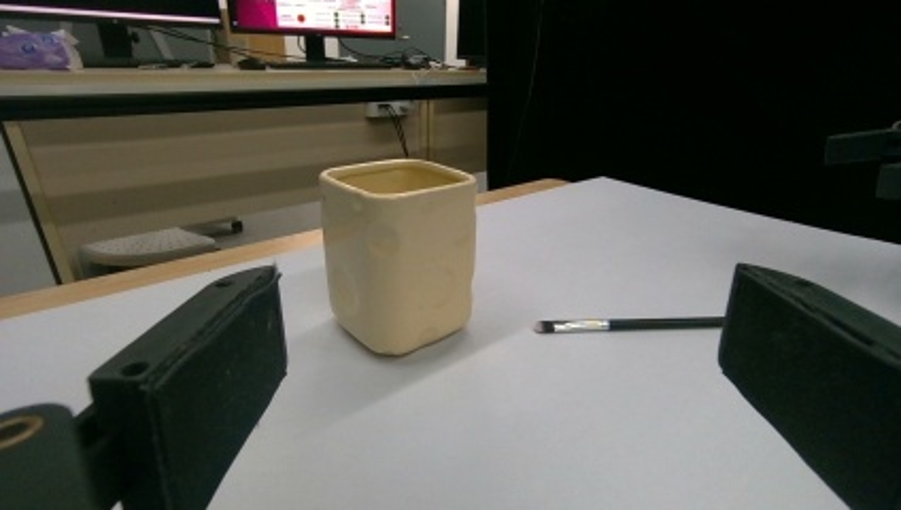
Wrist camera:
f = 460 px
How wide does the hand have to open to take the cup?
98 millimeters.
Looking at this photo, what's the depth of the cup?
268 millimeters.
